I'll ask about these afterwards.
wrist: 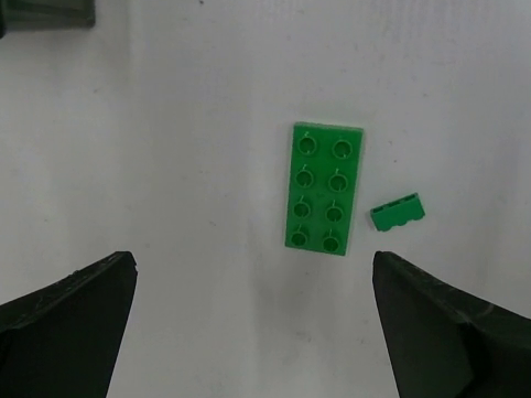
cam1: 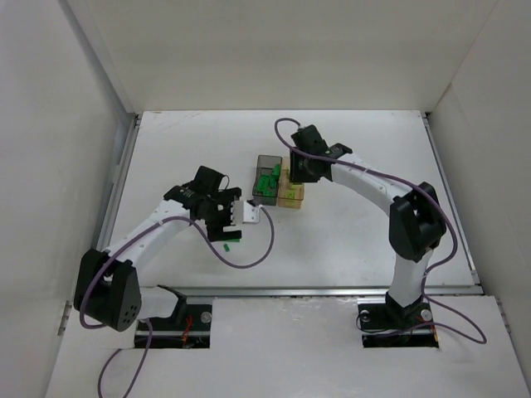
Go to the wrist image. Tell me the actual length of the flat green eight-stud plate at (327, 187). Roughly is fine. 0.06 m
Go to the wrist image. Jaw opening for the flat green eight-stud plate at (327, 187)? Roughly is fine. 0.03 m
